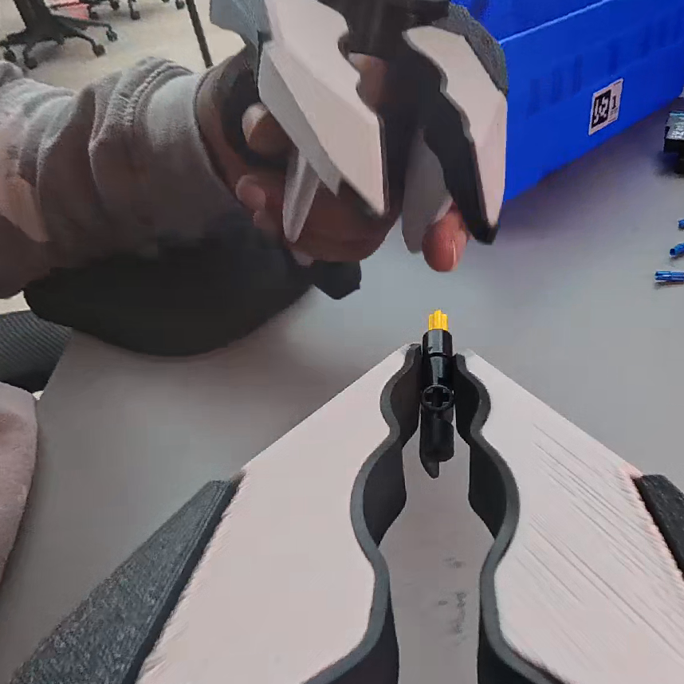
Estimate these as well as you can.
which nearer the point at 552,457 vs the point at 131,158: The point at 552,457.
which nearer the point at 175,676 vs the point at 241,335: The point at 175,676.
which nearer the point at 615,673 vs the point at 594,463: The point at 615,673.
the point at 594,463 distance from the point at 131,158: 319 millimetres.
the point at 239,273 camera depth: 396 millimetres.
